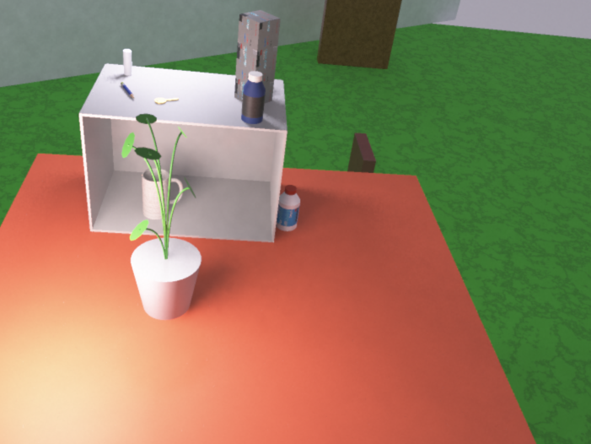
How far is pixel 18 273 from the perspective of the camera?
1.382 meters

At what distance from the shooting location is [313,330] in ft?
4.410

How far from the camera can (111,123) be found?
5.469ft

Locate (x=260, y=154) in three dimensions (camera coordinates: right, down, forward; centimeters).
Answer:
(-10.1, -19.3, 174.5)

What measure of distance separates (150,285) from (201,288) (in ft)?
0.617

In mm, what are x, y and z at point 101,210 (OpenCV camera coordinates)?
(-501, -29, 1595)

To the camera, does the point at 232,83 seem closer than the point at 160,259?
No

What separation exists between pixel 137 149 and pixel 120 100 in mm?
349

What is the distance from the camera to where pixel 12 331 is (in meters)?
1.248

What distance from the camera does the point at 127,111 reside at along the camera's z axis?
1.375 meters

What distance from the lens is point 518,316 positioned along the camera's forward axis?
267.9cm

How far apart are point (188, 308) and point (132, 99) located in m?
0.501

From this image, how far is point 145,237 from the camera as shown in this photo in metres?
1.535

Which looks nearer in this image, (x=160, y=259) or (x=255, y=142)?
(x=160, y=259)

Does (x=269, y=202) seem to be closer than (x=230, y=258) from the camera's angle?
No

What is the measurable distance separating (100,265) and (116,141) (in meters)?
0.420

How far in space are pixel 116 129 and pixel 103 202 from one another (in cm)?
20.7

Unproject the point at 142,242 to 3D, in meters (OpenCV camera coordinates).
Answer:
(-0.377, 0.051, 1.518)

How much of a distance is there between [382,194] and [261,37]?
653 millimetres

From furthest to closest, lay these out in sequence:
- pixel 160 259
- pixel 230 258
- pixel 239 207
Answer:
pixel 239 207
pixel 230 258
pixel 160 259

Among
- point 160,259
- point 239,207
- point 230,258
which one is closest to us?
point 160,259

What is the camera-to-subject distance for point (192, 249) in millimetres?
1318

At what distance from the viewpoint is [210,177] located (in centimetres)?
178.1
